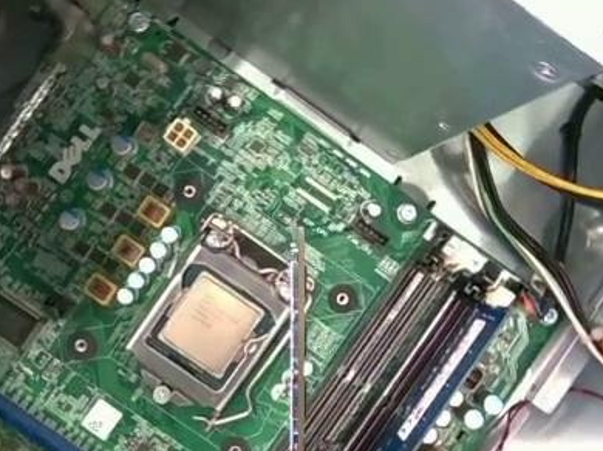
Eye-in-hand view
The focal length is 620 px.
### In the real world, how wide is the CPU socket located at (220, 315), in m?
0.047 meters

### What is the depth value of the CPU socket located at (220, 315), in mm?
241 millimeters

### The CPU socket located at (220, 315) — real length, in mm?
67 millimeters

